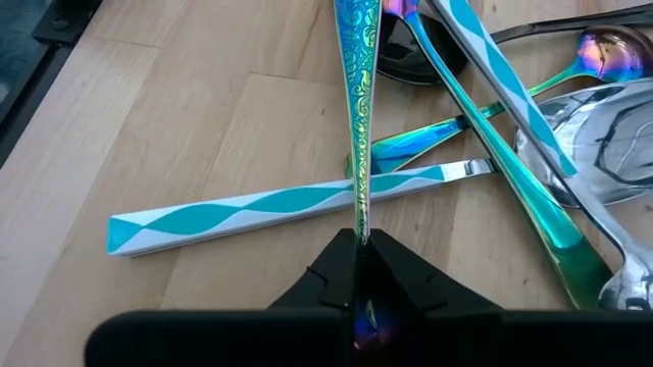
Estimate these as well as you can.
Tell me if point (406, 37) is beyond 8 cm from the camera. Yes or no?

Yes

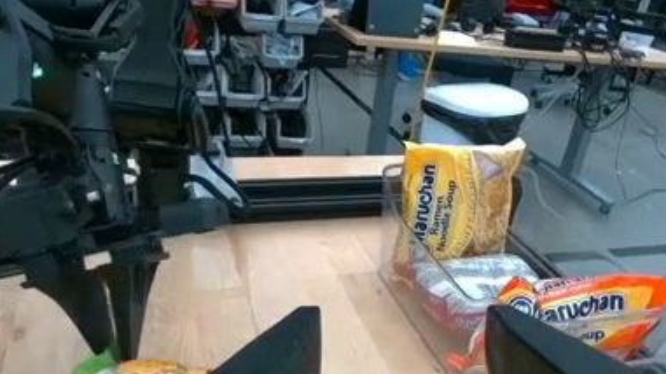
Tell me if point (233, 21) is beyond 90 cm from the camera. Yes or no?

Yes

